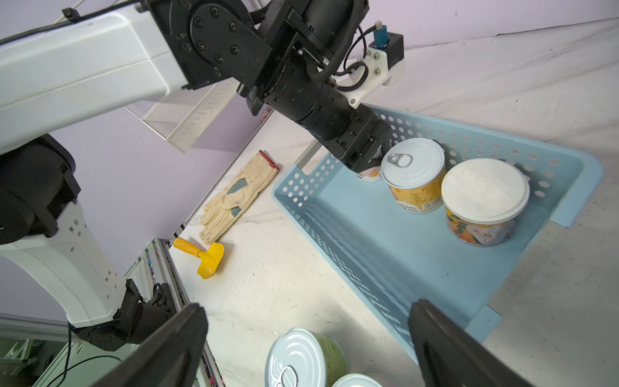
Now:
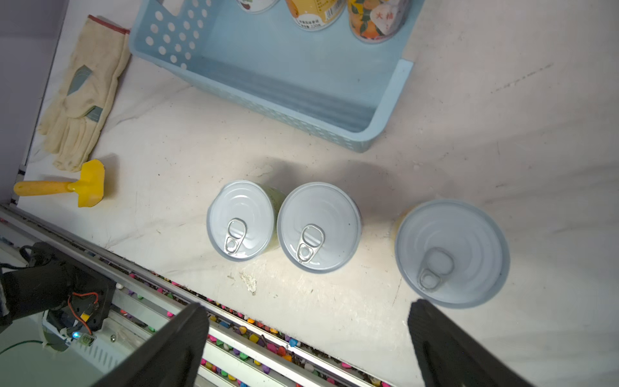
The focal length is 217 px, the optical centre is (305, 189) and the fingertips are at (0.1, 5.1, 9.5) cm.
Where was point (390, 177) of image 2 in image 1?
out of view
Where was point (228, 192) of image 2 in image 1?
[293, 335]
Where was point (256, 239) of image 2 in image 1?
out of view
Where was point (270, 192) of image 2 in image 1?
[329, 354]
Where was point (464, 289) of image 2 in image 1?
out of view
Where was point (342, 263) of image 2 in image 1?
out of view
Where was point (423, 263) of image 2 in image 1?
out of view
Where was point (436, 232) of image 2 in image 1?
out of view
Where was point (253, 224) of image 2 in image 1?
[304, 381]
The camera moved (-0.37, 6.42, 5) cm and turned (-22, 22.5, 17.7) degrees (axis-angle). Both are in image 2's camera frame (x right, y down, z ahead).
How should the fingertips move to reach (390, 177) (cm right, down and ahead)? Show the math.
Match in image 1: out of view, so can't triangulate
Depth ≈ 23.6 cm
Right of the camera ≈ 9.2 cm
Down from the camera ≈ -1.1 cm
Offset = (right, down, depth) - fingertips = (9.2, -1.1, 23.6) - (0.1, 5.1, 9.5) = (9.1, -6.2, 14.1) cm
Between the fingers? no
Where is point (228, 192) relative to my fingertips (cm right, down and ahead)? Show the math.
Match in image 1: (293, 335)
Lens distortion: small, but non-square pixels can throw off triangulation
Depth ≈ 22.1 cm
Right of the camera = (x - centre x) × depth / focal length = (228 - 305) × 22.1 / 217 = -7.8 cm
Down from the camera = (y - centre y) × depth / focal length = (192 - 189) × 22.1 / 217 = 0.3 cm
Offset = (right, down, depth) - fingertips = (-7.8, 0.3, 22.1) - (0.1, 5.1, 9.5) = (-7.9, -4.8, 12.6) cm
Between the fingers? no
